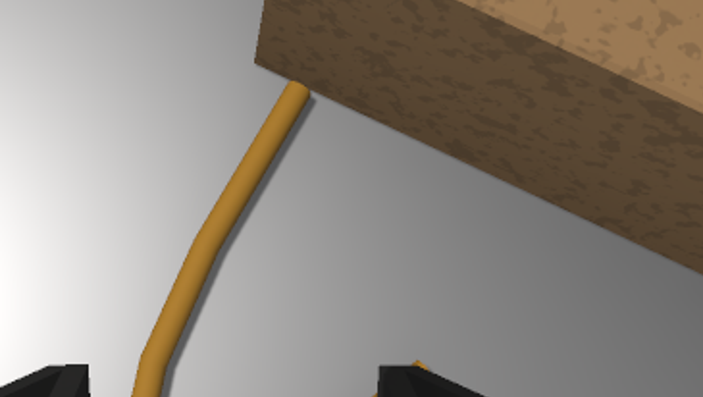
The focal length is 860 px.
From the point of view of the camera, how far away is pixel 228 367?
0.150 metres

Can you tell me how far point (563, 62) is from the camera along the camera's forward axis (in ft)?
0.394

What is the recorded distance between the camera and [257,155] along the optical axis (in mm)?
154

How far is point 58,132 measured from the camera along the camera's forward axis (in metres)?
0.154

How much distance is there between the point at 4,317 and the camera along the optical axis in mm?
145

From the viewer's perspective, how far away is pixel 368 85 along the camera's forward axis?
0.497 ft
